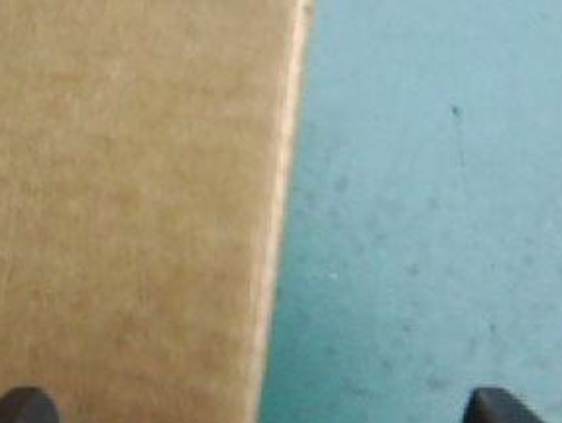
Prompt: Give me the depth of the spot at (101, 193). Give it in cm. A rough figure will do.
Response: 15 cm

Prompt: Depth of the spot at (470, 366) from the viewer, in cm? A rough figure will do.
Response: 25 cm

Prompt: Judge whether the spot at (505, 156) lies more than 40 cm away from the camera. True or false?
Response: false

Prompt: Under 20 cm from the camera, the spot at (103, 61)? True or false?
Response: true

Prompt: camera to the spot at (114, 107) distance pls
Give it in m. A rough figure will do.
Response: 0.15 m

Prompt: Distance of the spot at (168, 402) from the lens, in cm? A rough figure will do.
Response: 14 cm

